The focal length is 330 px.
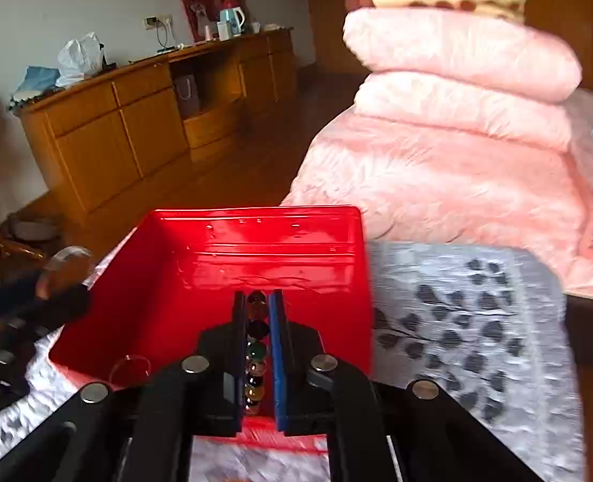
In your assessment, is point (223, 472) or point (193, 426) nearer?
point (193, 426)

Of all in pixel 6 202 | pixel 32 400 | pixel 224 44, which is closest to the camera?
pixel 32 400

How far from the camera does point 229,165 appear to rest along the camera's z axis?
1.808 metres

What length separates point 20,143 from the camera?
1266 millimetres

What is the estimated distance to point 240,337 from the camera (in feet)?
0.310

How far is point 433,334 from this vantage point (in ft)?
0.921

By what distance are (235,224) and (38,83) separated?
5.268 feet

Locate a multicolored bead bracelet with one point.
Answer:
[255, 354]

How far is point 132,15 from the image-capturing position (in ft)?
5.257

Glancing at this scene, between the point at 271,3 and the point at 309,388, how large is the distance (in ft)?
11.994

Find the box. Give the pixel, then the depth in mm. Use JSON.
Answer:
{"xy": [310, 225], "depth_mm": 357}

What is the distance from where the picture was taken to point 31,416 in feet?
0.694

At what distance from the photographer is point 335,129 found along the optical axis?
82.8 cm

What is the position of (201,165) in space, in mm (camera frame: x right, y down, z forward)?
(-559, -445, 1849)

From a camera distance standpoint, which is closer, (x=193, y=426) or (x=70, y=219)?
(x=193, y=426)

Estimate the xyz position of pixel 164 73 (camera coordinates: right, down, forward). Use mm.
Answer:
(-706, -914, 1522)

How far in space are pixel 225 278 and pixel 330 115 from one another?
2.245 m

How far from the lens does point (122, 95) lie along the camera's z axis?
1.352 metres

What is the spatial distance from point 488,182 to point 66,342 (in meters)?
0.738
